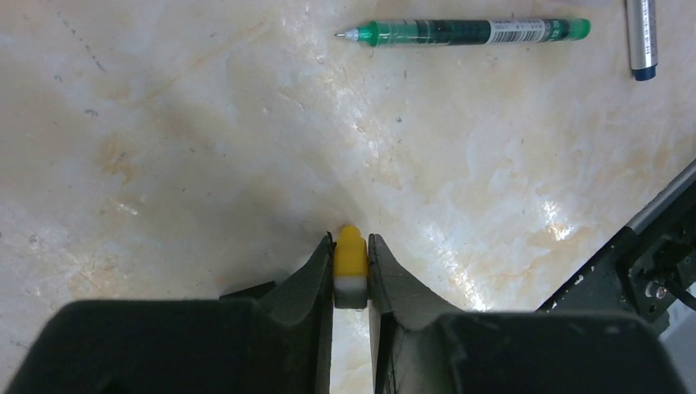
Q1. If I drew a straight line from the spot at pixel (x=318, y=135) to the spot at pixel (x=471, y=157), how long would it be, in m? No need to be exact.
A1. 0.08 meters

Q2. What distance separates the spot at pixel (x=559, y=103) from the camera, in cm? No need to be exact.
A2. 18 centimeters

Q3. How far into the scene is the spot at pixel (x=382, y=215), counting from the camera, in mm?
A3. 159 millimeters

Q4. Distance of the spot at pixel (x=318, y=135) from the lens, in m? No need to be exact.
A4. 0.14 meters

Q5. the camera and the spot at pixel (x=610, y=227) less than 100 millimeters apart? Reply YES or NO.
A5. NO

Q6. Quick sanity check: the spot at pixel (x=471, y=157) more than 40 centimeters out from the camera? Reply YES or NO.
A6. NO

